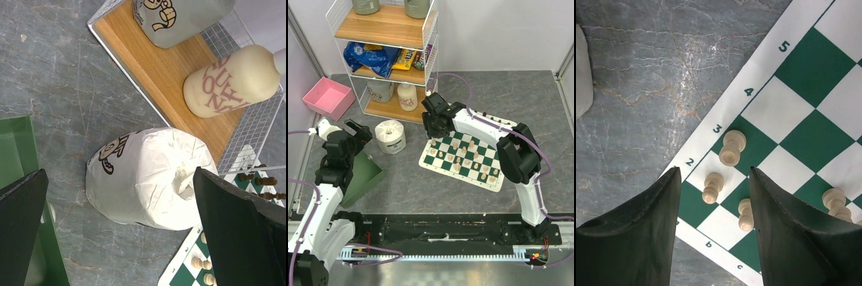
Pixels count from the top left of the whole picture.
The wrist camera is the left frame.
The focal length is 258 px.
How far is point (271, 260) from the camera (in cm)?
7.3
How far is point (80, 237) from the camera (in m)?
0.29
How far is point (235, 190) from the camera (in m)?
0.10
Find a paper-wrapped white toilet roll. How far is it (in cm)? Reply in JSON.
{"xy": [153, 173], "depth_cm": 22.8}
